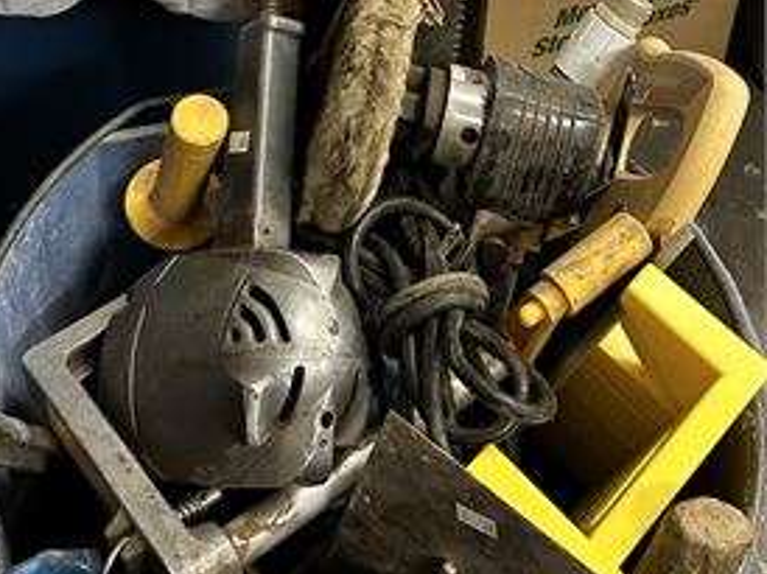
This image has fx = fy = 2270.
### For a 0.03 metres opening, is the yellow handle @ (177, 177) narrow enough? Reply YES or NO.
NO.

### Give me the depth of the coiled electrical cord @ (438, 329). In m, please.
I'd estimate 1.3 metres.

